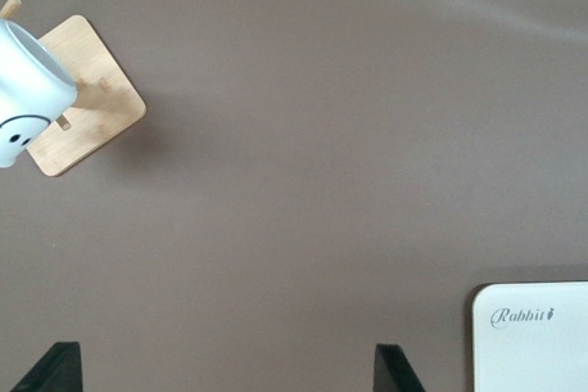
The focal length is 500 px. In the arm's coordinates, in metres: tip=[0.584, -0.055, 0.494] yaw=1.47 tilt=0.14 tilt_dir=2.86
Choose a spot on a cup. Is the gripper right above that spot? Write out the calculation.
Cup: at (28, 84)
Going straight down, the gripper lands at: (243, 250)
Gap right in the image ≈ -0.155 m
Gap up in the image ≈ 0.151 m
Image right, in the arm's axes = (cos(yaw), sin(yaw)) = (cos(1.47), sin(1.47)) = (0.101, 0.995)
Image up, in the arm's axes = (-sin(yaw), cos(yaw)) = (-0.995, 0.101)
Move = gap right * image right + gap up * image up = -0.155 * (0.101, 0.995) + 0.151 * (-0.995, 0.101) = (-0.166, -0.139) m
New position = tip + move = (0.584, -0.055) + (-0.166, -0.139) = (0.418, -0.194) m
Length of the move = sqrt((-0.166)^2 + (-0.139)^2) = 0.217 m
Lined up (within 0.02 m)? 0.217 >= 0.02, so no
